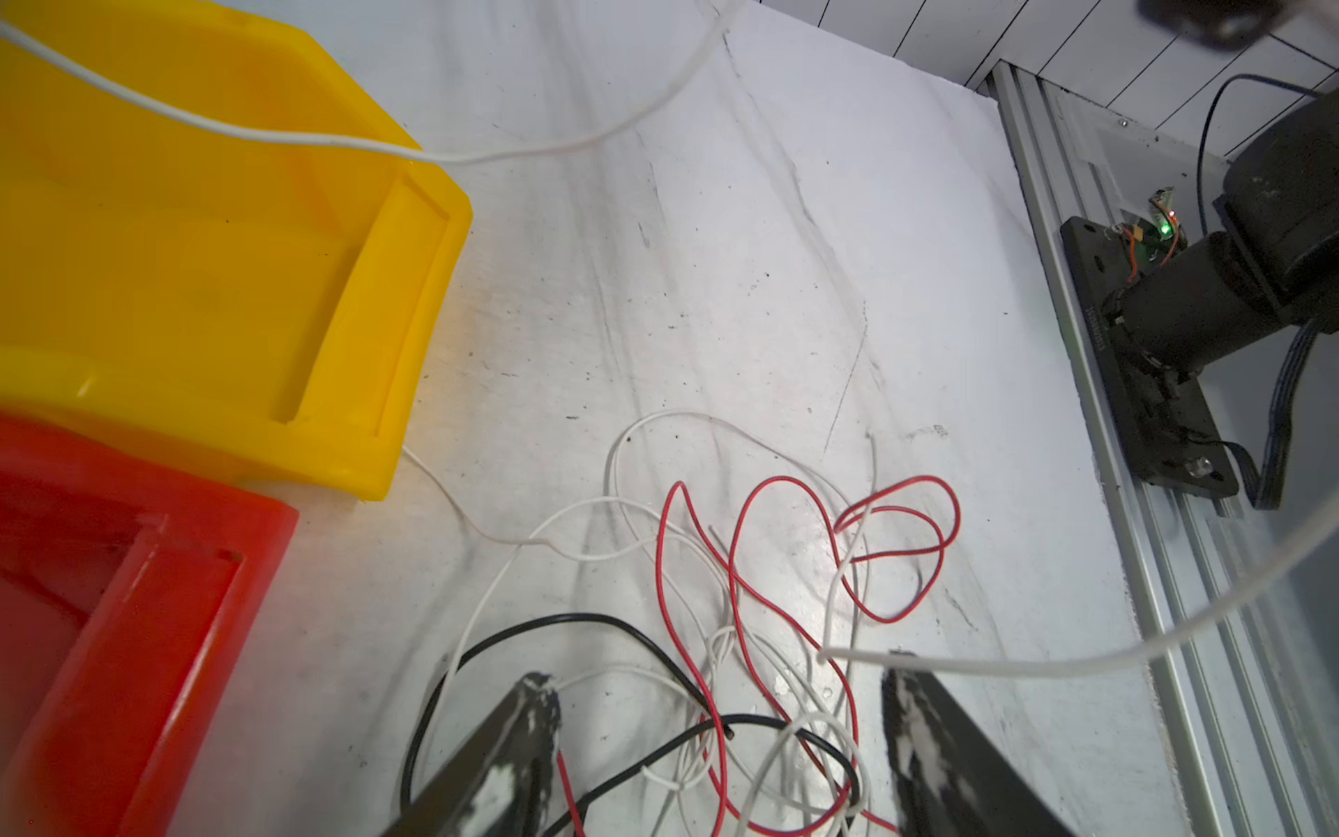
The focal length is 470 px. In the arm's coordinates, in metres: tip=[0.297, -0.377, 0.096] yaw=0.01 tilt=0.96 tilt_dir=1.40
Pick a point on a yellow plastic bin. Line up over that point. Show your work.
Yellow plastic bin: pixel (225, 277)
Going straight down, the gripper lands at: (639, 681)
Error right in the picture ≈ -0.161 m
Error up in the picture ≈ 0.125 m
Picture right, in the arm's axes = (cos(yaw), sin(yaw)) = (cos(0.01), sin(0.01)) = (1.000, 0.010)
Picture up, in the arm's axes = (-sin(yaw), cos(yaw)) = (-0.010, 1.000)
Move = error right × picture right + error up × picture up = -0.161 × (1.000, 0.010) + 0.125 × (-0.010, 1.000) = (-0.162, 0.123) m
New position = tip + move = (0.297, -0.377) + (-0.162, 0.123) = (0.135, -0.254) m
Distance to move = √((-0.162)² + 0.123²) = 0.203 m
Lined up before the move (within 0.02 m)? 0.203 ≥ 0.02, so no
